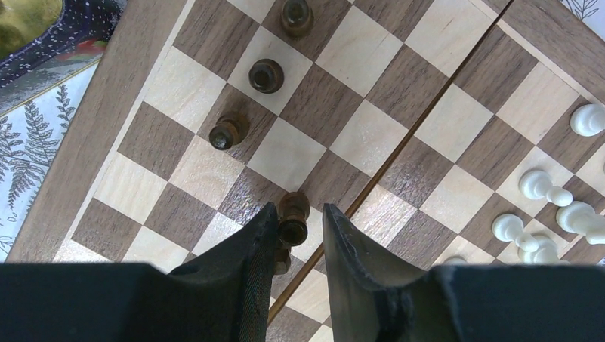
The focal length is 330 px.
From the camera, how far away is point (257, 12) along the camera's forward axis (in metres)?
0.147

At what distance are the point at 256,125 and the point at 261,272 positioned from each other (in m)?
0.088

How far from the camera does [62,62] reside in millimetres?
149

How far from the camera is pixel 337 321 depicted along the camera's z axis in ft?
0.308

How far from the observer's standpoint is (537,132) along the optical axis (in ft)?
0.543

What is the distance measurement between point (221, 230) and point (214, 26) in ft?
0.340

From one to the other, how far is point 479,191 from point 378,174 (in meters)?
0.057

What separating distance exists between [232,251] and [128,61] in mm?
117

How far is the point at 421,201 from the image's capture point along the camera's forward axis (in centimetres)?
17.6

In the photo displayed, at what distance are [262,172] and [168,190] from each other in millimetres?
51

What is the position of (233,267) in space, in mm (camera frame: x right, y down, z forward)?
(-16, 22, 75)

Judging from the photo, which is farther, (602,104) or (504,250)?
(504,250)

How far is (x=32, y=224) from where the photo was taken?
0.178 m

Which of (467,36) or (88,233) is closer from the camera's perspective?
(467,36)

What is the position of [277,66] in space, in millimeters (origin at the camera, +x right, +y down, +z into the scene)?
(-11, -47, 145)

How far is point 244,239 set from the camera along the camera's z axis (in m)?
0.097

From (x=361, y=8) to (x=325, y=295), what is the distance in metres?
0.155

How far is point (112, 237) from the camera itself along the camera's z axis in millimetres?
180

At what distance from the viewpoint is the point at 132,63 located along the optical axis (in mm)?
154

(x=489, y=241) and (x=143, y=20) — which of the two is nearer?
(x=143, y=20)

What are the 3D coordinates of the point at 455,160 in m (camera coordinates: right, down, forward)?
(0.079, -0.006, 0.169)
